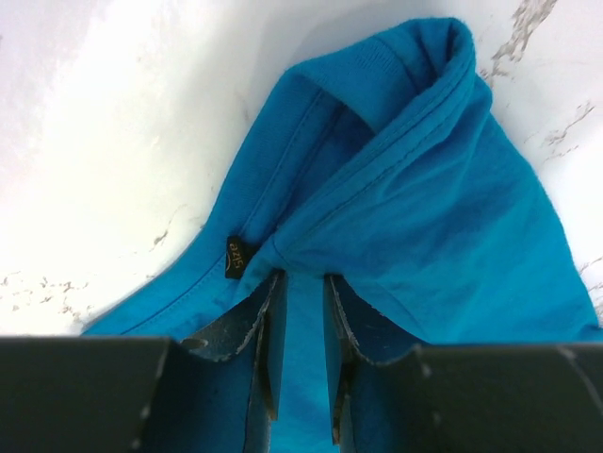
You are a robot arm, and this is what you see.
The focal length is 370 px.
The left/right gap between the gripper fingers and the blue fabric at (375, 174) measures 24 mm to the right.
The blue fabric at (375, 174) lies ahead of the gripper tips, along the gripper axis, by 7 mm.
